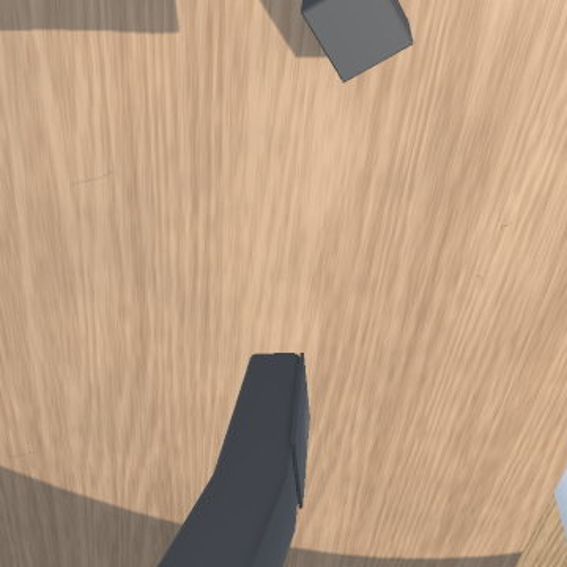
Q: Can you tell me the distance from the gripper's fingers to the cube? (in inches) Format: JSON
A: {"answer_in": 7.0}
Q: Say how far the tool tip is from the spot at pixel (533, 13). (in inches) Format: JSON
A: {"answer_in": 8.3}
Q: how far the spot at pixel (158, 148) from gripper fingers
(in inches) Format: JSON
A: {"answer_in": 9.6}
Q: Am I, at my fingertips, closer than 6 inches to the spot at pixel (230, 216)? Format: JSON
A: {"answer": false}
